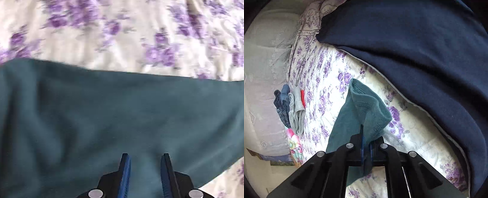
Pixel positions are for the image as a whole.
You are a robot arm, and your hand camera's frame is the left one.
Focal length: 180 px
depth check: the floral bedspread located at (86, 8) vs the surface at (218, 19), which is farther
the surface at (218, 19)
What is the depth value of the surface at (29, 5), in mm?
166 mm
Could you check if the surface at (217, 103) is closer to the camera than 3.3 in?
no
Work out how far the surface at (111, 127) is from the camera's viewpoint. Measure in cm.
15 cm
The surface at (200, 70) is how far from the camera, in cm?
21 cm
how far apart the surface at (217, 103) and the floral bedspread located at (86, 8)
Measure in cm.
19 cm
